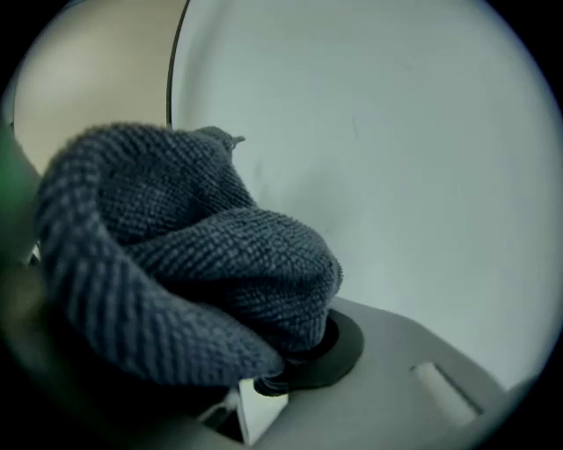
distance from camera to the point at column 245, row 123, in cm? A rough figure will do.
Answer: ~14 centimeters
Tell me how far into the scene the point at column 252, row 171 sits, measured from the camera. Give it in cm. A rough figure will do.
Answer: ~16 centimeters
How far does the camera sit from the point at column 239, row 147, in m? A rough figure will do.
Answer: ~0.16 meters
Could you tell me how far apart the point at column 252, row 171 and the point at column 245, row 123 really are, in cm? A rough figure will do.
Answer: ~6 centimeters
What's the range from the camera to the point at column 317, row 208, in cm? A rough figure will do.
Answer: ~11 centimeters
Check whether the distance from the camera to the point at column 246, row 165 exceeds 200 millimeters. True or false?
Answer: False
